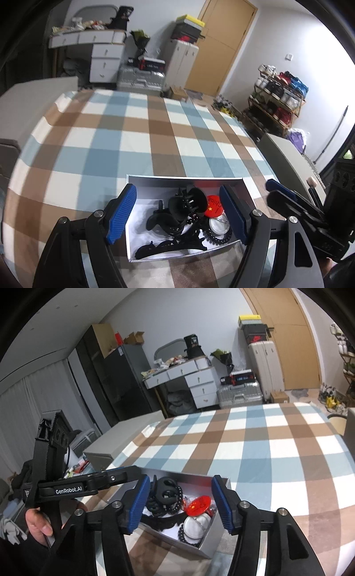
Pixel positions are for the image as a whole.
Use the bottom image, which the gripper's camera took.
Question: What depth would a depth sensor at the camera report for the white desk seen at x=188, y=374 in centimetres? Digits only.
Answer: 154.7

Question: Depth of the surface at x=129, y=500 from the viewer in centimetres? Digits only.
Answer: 8.2

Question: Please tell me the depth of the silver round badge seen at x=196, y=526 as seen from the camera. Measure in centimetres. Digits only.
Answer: 16.8

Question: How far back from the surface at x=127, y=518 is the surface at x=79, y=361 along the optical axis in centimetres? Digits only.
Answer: 189.1

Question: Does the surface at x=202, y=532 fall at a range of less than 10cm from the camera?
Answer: no

